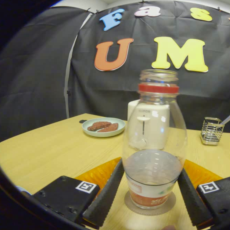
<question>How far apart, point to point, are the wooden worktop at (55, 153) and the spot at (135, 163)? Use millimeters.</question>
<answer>roughly 334 millimeters</answer>
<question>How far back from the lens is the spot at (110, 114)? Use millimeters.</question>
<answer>roughly 799 millimeters</answer>
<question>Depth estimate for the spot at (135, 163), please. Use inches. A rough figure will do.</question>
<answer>roughly 4 inches</answer>
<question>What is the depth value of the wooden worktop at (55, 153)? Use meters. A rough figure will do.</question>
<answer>roughly 0.32 meters</answer>
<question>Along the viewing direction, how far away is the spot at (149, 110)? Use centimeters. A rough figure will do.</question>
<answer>roughly 8 centimeters</answer>
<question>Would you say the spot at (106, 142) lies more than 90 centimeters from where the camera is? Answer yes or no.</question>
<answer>no</answer>
